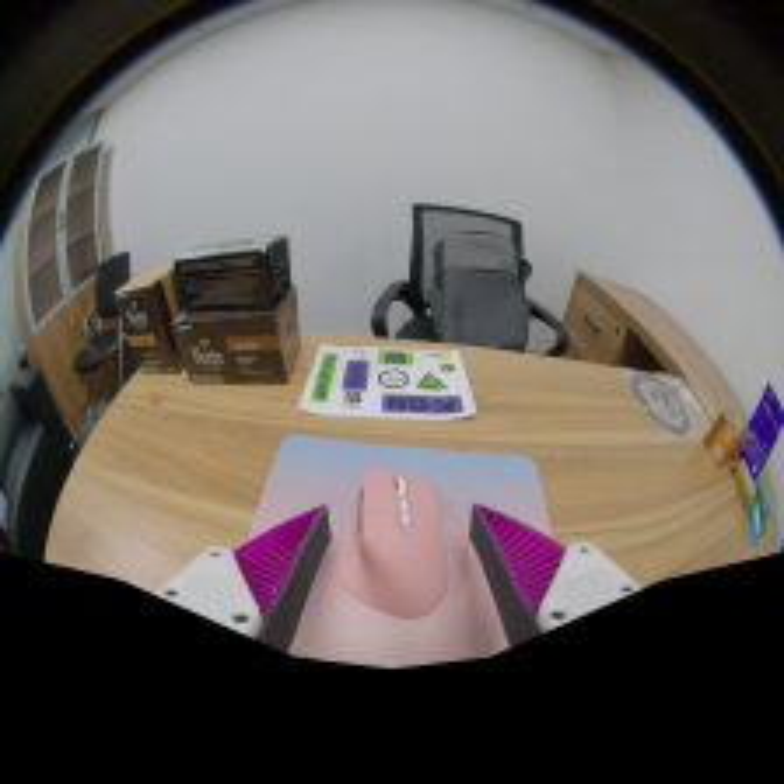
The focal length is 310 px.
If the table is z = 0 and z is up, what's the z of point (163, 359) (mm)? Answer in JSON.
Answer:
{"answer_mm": 26}
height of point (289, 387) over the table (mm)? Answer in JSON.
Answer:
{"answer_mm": 0}
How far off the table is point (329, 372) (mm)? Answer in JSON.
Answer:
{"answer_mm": 0}
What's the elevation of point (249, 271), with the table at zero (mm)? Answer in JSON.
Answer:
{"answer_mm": 146}
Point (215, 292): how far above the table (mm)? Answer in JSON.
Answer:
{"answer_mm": 123}
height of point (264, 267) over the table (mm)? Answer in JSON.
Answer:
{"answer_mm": 148}
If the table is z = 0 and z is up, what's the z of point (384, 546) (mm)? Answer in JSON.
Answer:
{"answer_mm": 37}
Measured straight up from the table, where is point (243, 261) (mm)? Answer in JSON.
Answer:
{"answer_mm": 157}
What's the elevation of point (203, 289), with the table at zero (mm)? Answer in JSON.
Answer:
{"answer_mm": 129}
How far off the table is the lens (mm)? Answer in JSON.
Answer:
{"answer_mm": 242}
